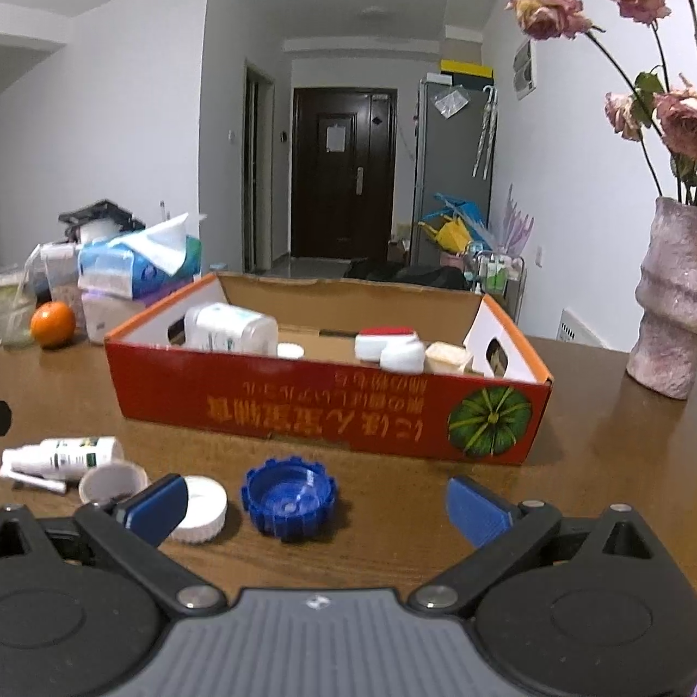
Q1. Does the white ribbed lid at x=208, y=499 come before or after the image centre in a right-to-left scan?
A1. After

Q2. Which side of the image has the white ribbed lid at x=208, y=499 in it, left or right?
A2. Left

